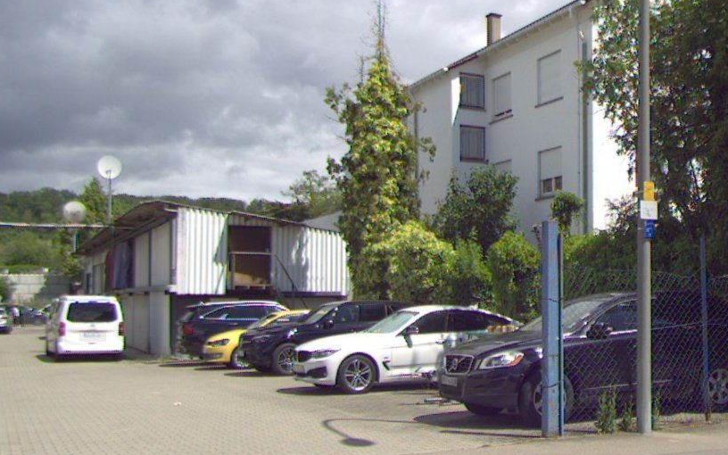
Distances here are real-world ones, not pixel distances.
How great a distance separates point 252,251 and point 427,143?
22.2ft

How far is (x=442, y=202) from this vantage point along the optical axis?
1005 inches

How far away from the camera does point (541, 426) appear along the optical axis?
370 inches

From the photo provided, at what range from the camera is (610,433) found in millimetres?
9035

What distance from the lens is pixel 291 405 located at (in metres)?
12.9

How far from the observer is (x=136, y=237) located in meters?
36.3

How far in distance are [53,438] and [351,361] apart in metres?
6.07

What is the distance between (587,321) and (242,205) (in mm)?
19287

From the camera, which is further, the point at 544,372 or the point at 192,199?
the point at 192,199

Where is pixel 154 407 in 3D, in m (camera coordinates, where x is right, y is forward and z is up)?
(-2.89, 13.13, -2.47)

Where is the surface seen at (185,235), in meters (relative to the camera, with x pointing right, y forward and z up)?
(-5.40, 28.84, -0.28)

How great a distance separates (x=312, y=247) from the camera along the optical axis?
1190 inches

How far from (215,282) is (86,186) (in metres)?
59.1

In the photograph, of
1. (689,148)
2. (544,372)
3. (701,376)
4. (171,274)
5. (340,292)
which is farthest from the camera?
(340,292)

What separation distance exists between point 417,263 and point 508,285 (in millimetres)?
3844

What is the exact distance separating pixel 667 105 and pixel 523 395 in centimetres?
592

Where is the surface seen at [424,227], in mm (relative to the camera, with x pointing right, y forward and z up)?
(1548, 22620, 19)

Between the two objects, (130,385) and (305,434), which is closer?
(305,434)

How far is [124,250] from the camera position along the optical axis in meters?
38.4

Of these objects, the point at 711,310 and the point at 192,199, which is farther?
the point at 192,199

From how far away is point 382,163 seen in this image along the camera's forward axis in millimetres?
26945

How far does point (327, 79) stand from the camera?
92.7ft

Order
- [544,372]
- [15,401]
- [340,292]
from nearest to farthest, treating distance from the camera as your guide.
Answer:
[544,372]
[15,401]
[340,292]
